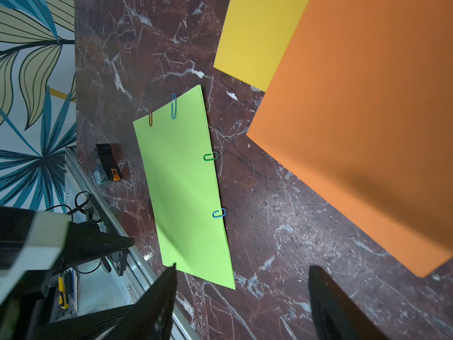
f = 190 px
From the hand's current position, the orange document at column 401, row 132 is to the right.
Using the gripper's own axes, the move from the fingertips to the yellow document at column 257, row 38 is 11 millimeters right, 106 millimeters up and 122 millimeters forward.
Counting only the direction the gripper points, the orange document at column 401, row 132 is ahead of the jaw tips by 46 millimeters.
